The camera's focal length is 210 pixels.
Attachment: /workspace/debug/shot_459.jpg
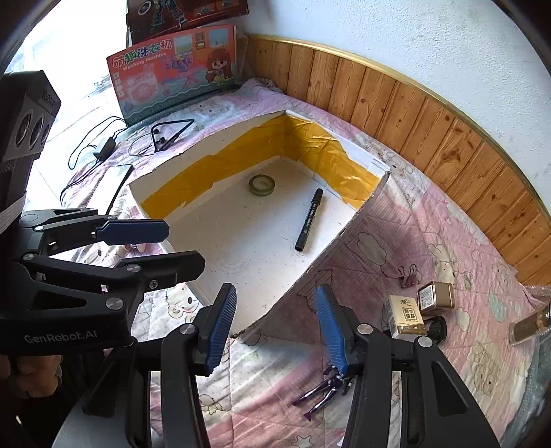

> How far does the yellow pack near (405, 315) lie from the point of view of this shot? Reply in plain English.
From the lens, the yellow pack near (405, 315) is about 0.237 meters away.
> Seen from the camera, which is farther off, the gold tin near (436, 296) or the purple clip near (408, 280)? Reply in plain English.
Comparing the purple clip near (408, 280) and the gold tin near (436, 296), the more distant object is the purple clip.
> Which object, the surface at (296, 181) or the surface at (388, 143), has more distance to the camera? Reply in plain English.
For the surface at (296, 181) versus the surface at (388, 143), the deeper object is the surface at (388, 143).
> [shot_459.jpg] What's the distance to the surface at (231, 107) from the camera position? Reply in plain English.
The range from the camera to the surface at (231, 107) is 0.572 meters.
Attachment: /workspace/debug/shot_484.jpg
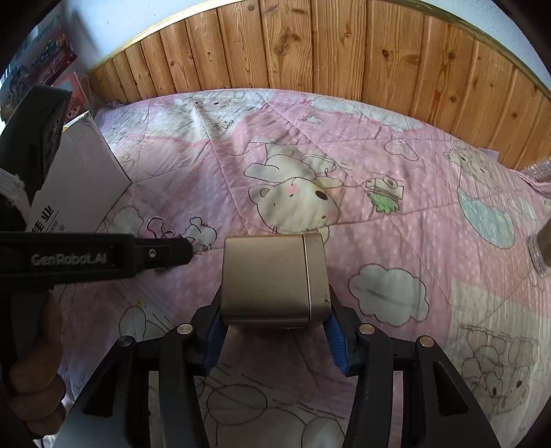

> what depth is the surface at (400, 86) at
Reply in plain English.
The estimated depth of the surface at (400, 86) from the camera is 0.242 meters.
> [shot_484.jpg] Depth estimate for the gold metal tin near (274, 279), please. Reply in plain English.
The range from the camera to the gold metal tin near (274, 279) is 0.096 meters.
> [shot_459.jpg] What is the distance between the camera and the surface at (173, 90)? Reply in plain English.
The camera's distance to the surface at (173, 90) comes out to 0.563 meters.
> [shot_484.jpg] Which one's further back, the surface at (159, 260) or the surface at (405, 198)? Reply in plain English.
Out of the surface at (159, 260) and the surface at (405, 198), the one further from the camera is the surface at (405, 198).
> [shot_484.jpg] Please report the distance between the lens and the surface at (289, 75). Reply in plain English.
Measured from the camera, the surface at (289, 75) is 0.313 meters away.
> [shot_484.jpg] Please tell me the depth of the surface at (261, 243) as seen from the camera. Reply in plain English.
From the lens, the surface at (261, 243) is about 0.106 meters away.
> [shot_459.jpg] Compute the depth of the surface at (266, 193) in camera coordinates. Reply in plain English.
Looking through the camera, the surface at (266, 193) is about 0.372 meters away.
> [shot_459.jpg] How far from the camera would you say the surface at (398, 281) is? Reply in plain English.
The surface at (398, 281) appears at a camera distance of 0.306 meters.
